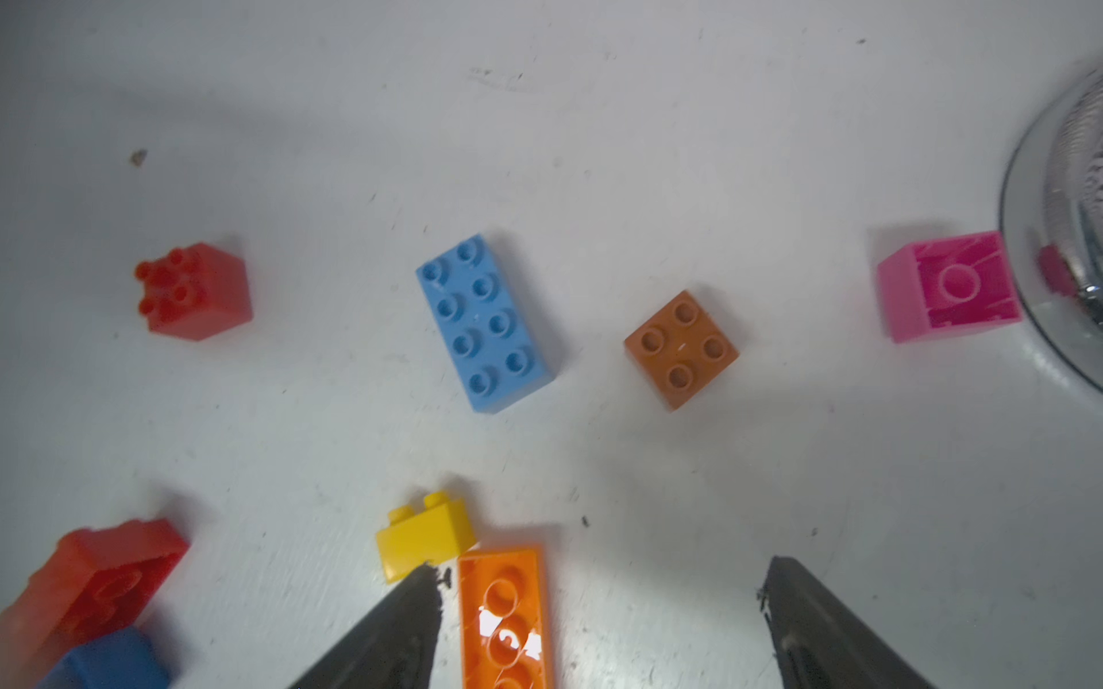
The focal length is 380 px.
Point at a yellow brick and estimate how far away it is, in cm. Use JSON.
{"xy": [431, 537], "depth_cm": 14.9}
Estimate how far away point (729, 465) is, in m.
0.154
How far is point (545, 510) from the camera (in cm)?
15.8
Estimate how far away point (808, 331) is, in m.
0.159
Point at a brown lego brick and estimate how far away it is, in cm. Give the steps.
Pixel: (679, 348)
Edges: (652, 317), (707, 383)
Apparent span = √((707 − 652)² + (383 − 317)²) = 86 px
Physical span ≈ 3.1 cm
Depth = focal length × physical span ÷ apparent span = 380 × 3.1 ÷ 86 = 13.7 cm
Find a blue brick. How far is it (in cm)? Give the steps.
Pixel: (503, 371)
Edges: (443, 253), (517, 400)
Apparent span = √((517 − 443)² + (400 − 253)²) = 165 px
Physical span ≈ 6.6 cm
Depth = focal length × physical span ÷ apparent span = 380 × 6.6 ÷ 165 = 15.2 cm
